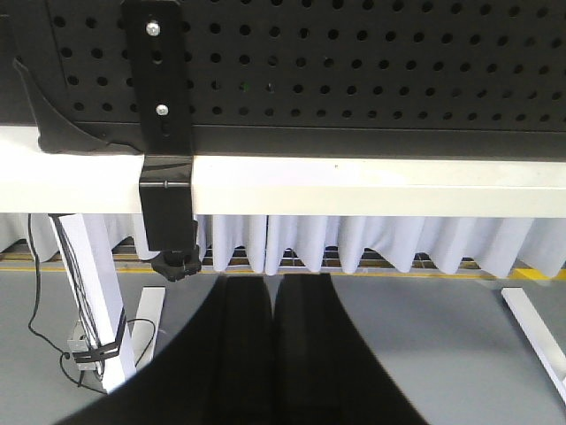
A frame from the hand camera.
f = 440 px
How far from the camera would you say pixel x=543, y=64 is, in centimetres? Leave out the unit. 25.4
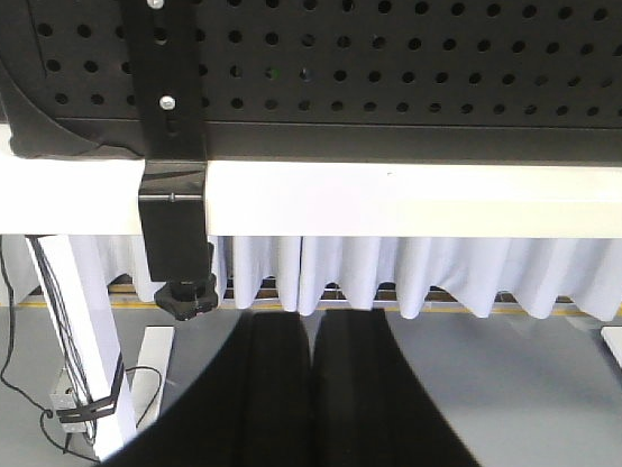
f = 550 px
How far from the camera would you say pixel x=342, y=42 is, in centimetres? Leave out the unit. 24.3
